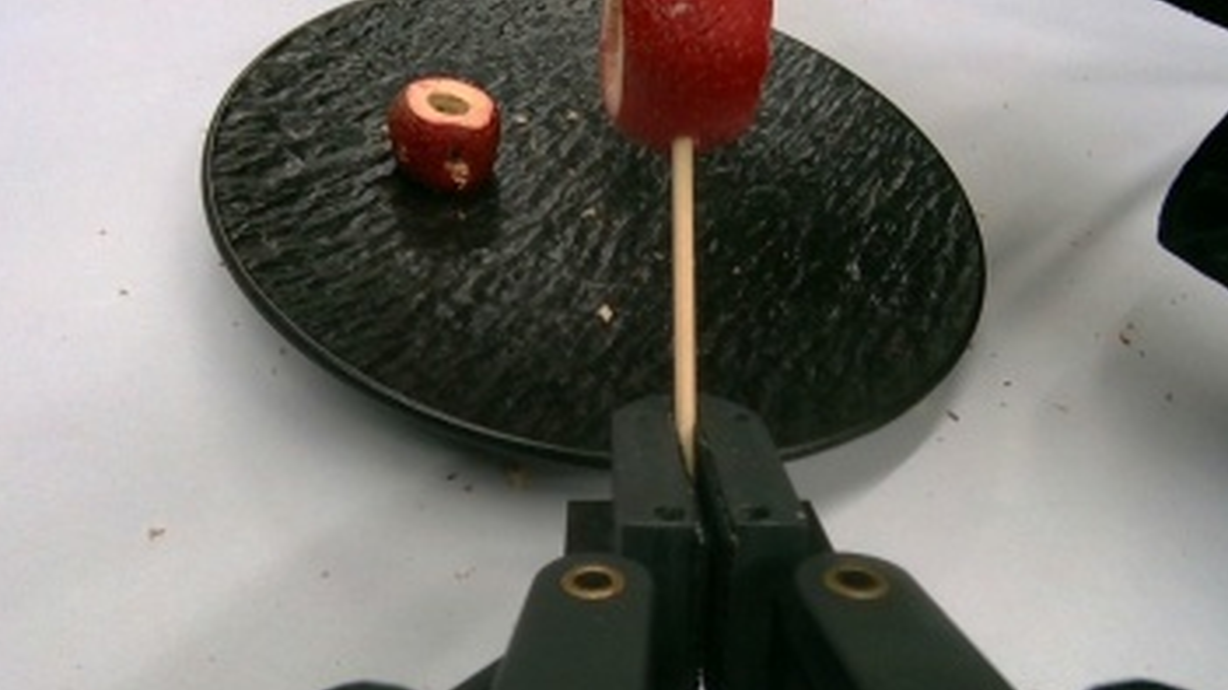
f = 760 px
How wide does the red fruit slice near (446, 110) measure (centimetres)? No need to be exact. 3cm
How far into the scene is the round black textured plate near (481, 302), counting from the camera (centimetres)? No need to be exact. 18cm
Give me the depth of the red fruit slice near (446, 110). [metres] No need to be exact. 0.20m
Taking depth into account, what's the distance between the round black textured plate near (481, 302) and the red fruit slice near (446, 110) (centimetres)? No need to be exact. 6cm
